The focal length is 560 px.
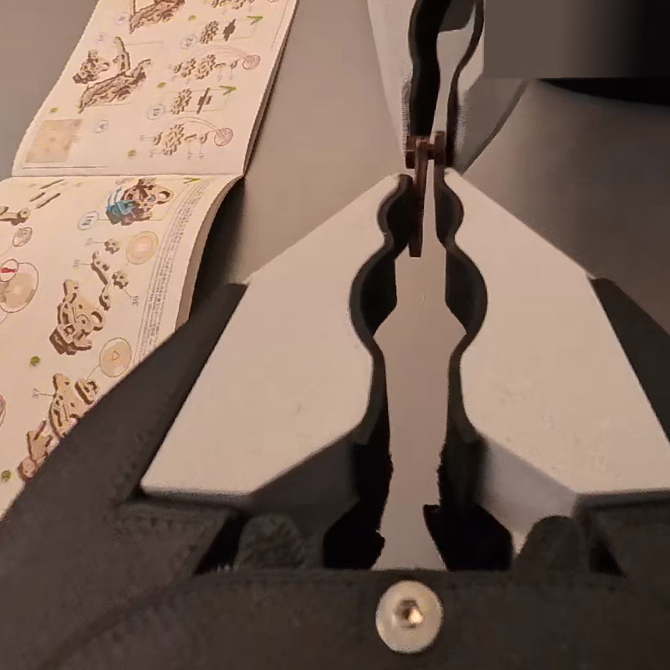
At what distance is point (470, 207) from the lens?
4.32 inches

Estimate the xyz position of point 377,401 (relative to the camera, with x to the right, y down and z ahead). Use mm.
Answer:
(7, 8, 78)

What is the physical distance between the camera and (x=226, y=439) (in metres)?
0.08

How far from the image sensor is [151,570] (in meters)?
0.07

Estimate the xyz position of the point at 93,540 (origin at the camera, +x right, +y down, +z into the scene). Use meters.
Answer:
(-0.024, 0.021, 0.071)

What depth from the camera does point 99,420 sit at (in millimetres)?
82

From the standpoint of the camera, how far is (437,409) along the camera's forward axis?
0.643ft

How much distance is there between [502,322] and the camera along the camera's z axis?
85mm

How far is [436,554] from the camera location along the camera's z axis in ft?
0.61

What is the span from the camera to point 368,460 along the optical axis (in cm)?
7.7

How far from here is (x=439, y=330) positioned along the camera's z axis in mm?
202

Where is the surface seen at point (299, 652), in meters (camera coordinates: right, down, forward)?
(-0.002, 0.026, 0.055)
